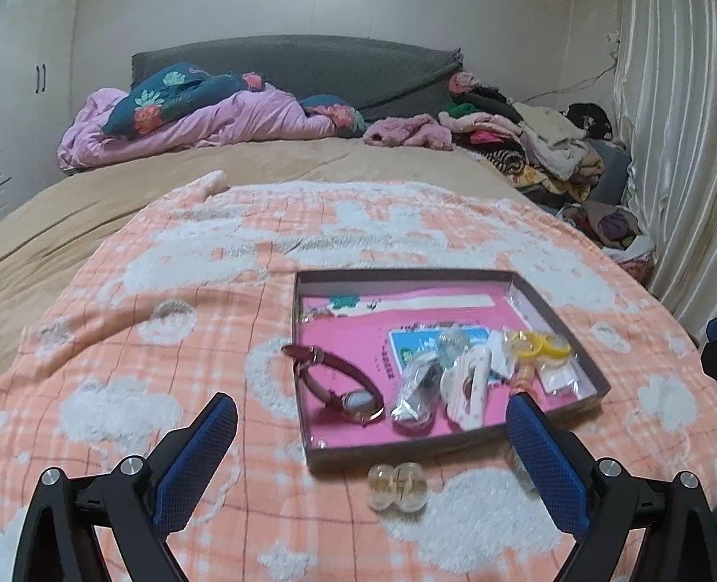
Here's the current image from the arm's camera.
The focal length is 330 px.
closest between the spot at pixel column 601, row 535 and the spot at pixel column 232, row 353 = the spot at pixel column 601, row 535
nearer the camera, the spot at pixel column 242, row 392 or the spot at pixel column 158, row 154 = the spot at pixel column 242, row 392
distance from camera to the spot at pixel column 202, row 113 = 46.4 inches
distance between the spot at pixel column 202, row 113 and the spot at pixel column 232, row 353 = 52.2 inches
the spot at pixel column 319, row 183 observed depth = 31.9 inches
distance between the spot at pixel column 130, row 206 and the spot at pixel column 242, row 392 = 26.3 inches
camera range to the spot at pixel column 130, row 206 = 25.9 inches
